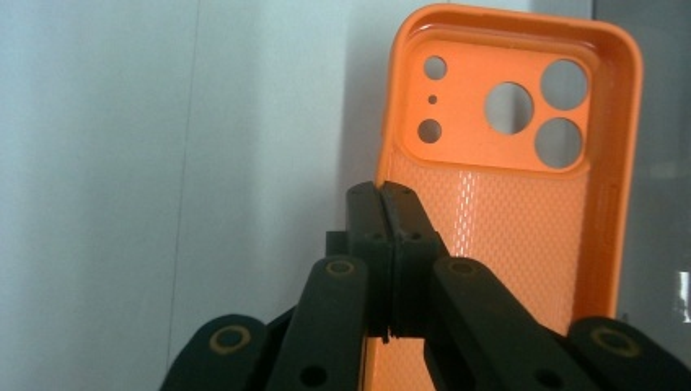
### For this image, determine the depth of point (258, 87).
125 millimeters

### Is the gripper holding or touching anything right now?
The closed gripper is over the left edge of the orange phone case, but it isn't clear whether it is touching it.

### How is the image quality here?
A bit soft and grainy, with dull, cool lighting

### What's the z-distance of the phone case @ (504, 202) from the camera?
100 millimeters

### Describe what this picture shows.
A black gripper with its jaws together is in front of an orange phone case with round camera cutouts, which lies on a pale surface with a darker grey area at the right.

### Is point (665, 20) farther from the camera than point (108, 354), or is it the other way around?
point (665, 20)

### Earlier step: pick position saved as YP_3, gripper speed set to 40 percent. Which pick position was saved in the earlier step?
YP_3

